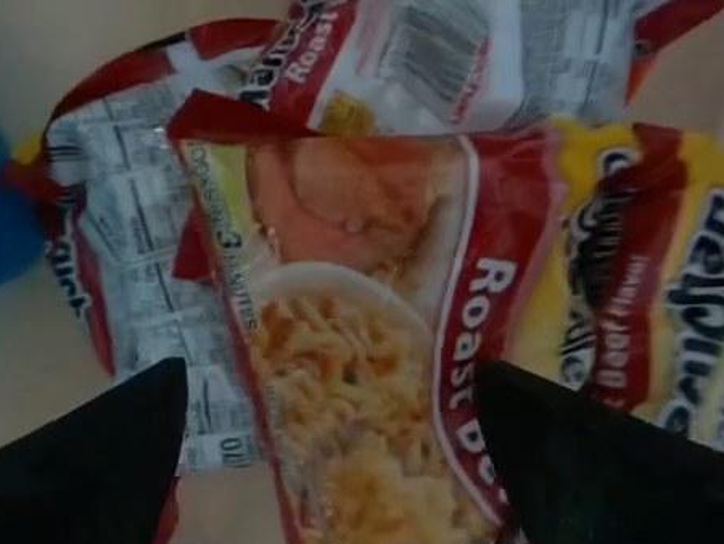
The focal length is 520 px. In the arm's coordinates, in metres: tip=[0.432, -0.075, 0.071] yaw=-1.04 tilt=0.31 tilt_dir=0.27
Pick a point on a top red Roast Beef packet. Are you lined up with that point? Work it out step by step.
Top red Roast Beef packet: at (369, 322)
Going straight down, the gripper lands at: (340, 384)
Error right in the picture ≈ 0.005 m
Error up in the picture ≈ 0.013 m
Picture right, in the arm's axes = (cos(yaw), sin(yaw)) = (cos(-1.04), sin(-1.04)) = (0.506, -0.862)
Picture up, in the arm's axes = (-sin(yaw), cos(yaw)) = (0.862, 0.506)
Move = error right × picture right + error up × picture up = 0.005 × (0.506, -0.862) + 0.013 × (0.862, 0.506) = (0.014, 0.002) m
Goal = tip + move = (0.432, -0.075) + (0.014, 0.002) = (0.446, -0.073) m
Length of the move = √(0.014² + 0.002²) = 0.014 m
Lined up (within 0.02 m)? 0.014 < 0.02, so yes
